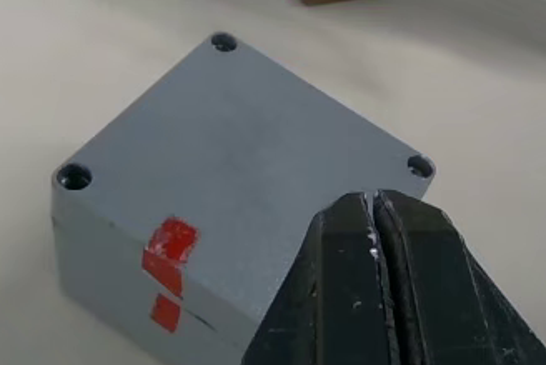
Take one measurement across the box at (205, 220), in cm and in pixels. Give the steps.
Real span ≈ 8.8 cm
Opposite edges: (110, 325), (322, 92)
Apparent span = sqrt((322 - 110)^2 + (325 - 92)^2) = 315 px
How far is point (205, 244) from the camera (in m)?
0.150
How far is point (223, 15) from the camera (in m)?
0.274
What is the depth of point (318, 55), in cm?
27.5
